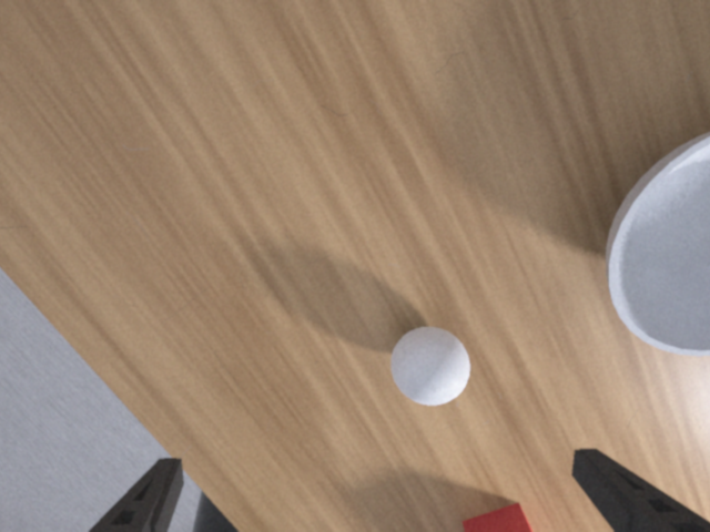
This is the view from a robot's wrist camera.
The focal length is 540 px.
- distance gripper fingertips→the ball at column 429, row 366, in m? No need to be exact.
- About 0.14 m straight-line.
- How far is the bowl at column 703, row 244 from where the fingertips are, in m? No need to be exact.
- About 0.23 m.
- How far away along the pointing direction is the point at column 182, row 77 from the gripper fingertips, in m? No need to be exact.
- I'd say 0.14 m.
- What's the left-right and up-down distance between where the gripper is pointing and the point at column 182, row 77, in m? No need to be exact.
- Shift it 0.07 m left and 0.09 m up.
